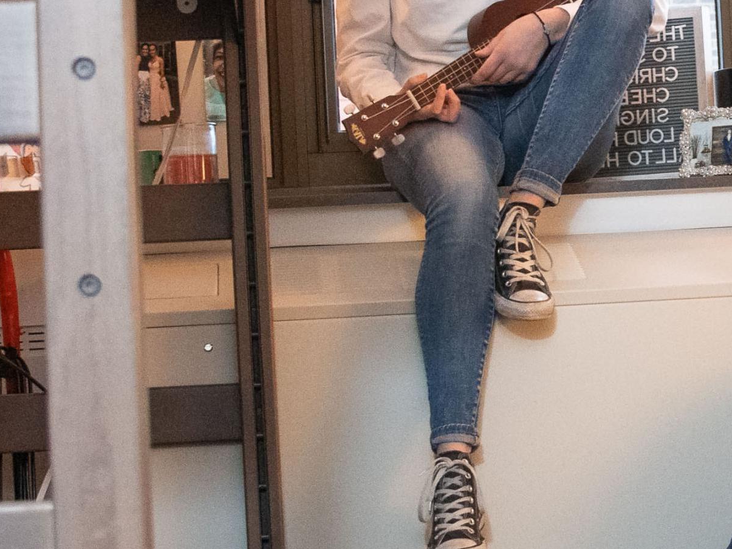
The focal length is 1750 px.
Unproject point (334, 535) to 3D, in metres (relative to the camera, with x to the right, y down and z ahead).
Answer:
(-0.04, 0.38, 2.54)

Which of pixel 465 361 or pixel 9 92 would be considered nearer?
pixel 9 92

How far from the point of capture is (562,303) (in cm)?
257

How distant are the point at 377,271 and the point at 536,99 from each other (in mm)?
342

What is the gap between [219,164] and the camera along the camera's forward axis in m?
2.73

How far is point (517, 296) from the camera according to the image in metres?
2.45

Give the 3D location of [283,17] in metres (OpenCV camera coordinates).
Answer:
(-0.12, -0.40, 2.81)

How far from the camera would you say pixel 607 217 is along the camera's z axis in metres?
2.63

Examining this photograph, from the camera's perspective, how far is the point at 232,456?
256cm

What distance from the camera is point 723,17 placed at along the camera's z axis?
9.33 feet

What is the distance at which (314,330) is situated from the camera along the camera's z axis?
2.56 m

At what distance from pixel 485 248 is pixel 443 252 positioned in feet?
0.20

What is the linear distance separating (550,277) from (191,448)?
578 millimetres

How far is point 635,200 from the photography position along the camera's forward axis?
8.61 ft

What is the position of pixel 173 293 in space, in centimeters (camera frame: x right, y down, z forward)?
(-27, 3, 259)

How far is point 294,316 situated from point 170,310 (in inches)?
6.8

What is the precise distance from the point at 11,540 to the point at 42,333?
1.50m

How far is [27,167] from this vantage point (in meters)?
2.73

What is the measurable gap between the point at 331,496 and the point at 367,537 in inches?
3.1
